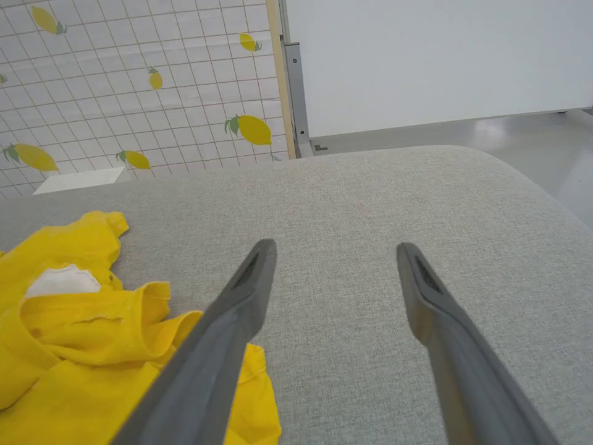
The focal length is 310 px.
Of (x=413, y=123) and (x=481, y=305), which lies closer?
(x=481, y=305)

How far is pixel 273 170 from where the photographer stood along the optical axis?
36.6cm

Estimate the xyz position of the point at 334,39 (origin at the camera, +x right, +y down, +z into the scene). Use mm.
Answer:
(108, -519, 845)

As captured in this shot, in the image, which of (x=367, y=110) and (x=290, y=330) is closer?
(x=290, y=330)

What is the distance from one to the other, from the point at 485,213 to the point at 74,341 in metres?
0.335

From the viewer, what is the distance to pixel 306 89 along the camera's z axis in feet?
3.052

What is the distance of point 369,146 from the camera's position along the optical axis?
1061mm

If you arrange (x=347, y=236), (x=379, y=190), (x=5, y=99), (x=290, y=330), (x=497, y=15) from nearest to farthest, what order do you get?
1. (x=290, y=330)
2. (x=347, y=236)
3. (x=379, y=190)
4. (x=5, y=99)
5. (x=497, y=15)

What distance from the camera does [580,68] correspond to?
3.037 feet

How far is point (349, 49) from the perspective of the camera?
0.863 meters

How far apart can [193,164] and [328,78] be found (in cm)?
47.6

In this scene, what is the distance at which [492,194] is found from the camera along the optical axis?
30.3 centimetres

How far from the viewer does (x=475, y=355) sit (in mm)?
62

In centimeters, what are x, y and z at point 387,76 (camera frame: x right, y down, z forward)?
(28.5, -45.5, 91.9)

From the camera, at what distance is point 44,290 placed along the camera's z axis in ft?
0.660

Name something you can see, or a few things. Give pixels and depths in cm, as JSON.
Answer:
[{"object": "white panel", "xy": [454, 56], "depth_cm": 88.9}]

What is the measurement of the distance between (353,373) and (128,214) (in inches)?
10.25

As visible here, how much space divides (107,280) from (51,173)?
859 mm
